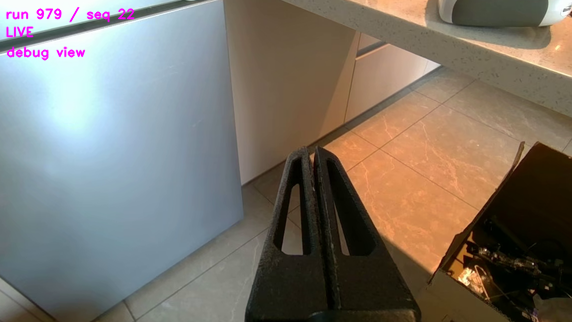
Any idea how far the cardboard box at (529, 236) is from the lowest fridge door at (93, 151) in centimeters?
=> 130.7
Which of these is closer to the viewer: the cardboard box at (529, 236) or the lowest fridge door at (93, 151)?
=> lowest fridge door
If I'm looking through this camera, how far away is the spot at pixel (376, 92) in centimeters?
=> 150.9
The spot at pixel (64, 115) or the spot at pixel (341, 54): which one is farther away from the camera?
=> spot at pixel (341, 54)
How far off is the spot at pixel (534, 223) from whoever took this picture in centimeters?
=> 104.7
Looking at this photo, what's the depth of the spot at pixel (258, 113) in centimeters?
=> 103.2
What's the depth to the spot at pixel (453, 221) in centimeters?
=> 120.3
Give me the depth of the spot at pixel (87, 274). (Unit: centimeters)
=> 80.6
